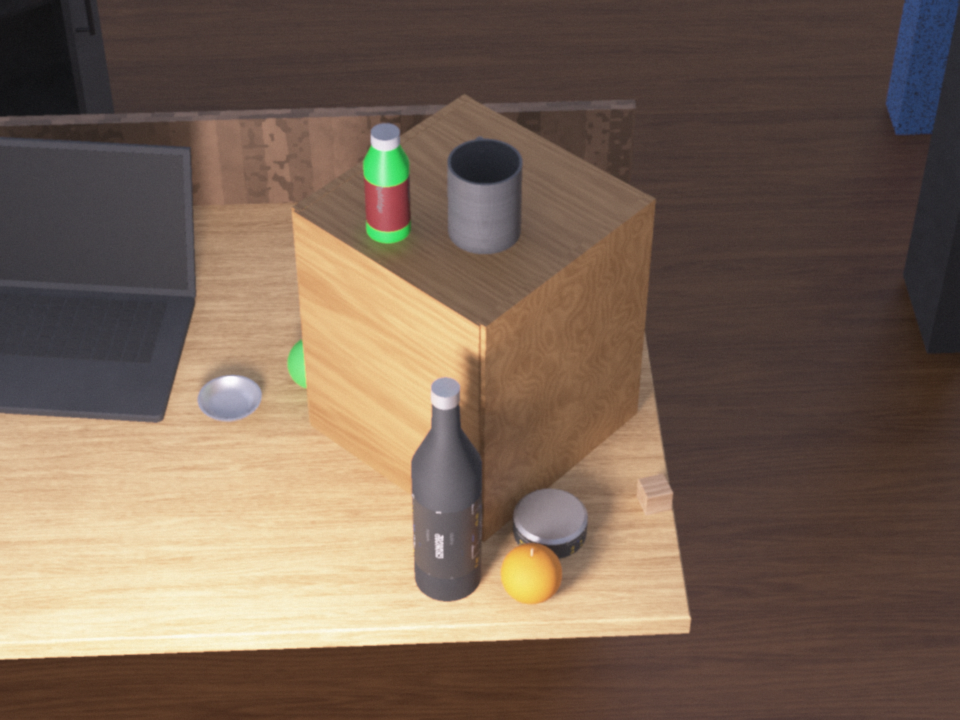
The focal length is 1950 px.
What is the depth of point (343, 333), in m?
2.207
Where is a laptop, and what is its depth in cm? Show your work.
Location: (94, 277)
Edges: (97, 418), (98, 142)
Apparent span = sqrt((98 - 97)^2 + (418 - 142)^2) = 276 px
Real span: about 35.2 cm
Depth = focal length * real span / apparent span = 1950 * 35.2 / 276 = 248.7 cm
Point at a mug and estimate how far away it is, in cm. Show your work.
Location: (484, 195)
Edges: (485, 139), (485, 253)
Apparent span = 253 - 139 = 114 px
Real span: about 12.2 cm
Depth = focal length * real span / apparent span = 1950 * 12.2 / 114 = 208.7 cm
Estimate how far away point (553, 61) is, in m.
4.343
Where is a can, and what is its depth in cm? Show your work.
Location: (551, 521)
Edges: (515, 509), (586, 532)
Apparent span = sqrt((586 - 515)^2 + (532 - 509)^2) = 75 px
Real span: about 8.5 cm
Depth = focal length * real span / apparent span = 1950 * 8.5 / 75 = 221.0 cm
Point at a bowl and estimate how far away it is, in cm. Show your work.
Location: (229, 398)
Edges: (199, 406), (260, 390)
Apparent span = sqrt((260 - 199)^2 + (406 - 390)^2) = 63 px
Real span: about 7.6 cm
Depth = focal length * real span / apparent span = 1950 * 7.6 / 63 = 235.2 cm
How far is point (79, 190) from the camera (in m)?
2.476
